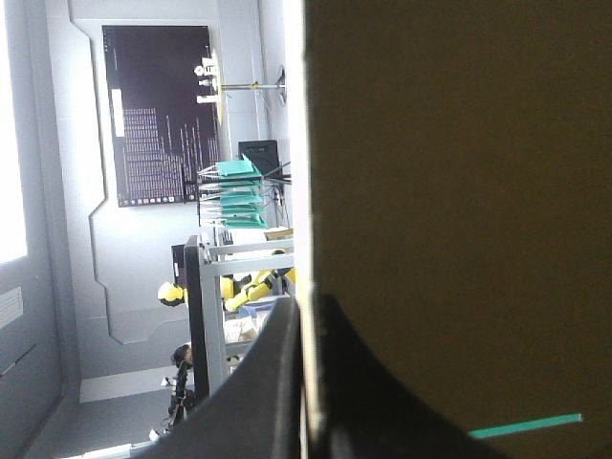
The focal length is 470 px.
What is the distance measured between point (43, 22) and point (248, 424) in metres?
5.198

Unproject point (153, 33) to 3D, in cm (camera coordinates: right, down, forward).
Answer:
(-140.8, -163.2, 451.4)

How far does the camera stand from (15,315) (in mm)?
3841

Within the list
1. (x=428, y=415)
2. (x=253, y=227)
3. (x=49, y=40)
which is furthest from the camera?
(x=49, y=40)

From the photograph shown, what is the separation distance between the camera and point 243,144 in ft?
15.090

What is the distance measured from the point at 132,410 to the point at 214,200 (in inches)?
96.38

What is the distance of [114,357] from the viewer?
467.0 cm

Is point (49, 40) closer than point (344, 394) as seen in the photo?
No

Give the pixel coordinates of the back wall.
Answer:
[459,190]

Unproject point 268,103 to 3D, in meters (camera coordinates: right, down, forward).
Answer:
(-0.340, -1.021, 4.716)

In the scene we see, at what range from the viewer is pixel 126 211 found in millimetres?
4593

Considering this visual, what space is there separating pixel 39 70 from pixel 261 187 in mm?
2680

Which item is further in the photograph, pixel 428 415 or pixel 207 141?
pixel 207 141

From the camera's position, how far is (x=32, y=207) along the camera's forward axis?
164.62 inches

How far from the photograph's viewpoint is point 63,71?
4.448 m

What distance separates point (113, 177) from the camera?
179.12 inches

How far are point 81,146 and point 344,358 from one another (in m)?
4.928

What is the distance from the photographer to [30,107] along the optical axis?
4.250 meters
